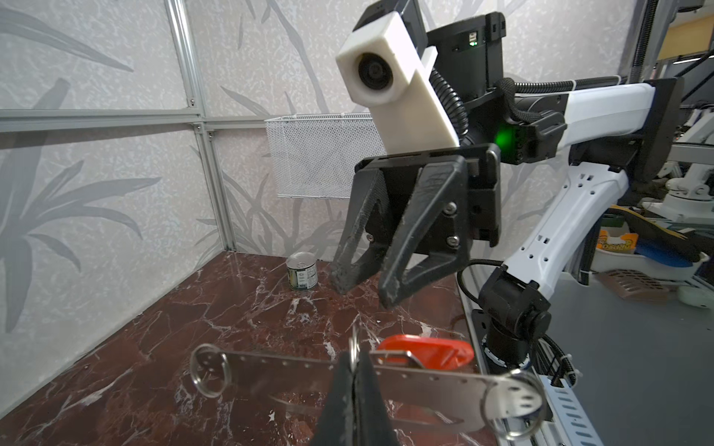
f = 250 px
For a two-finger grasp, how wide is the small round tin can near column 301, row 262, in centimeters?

The small round tin can near column 301, row 262: about 7 cm.

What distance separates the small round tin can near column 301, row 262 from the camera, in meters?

0.62 m, roughly.

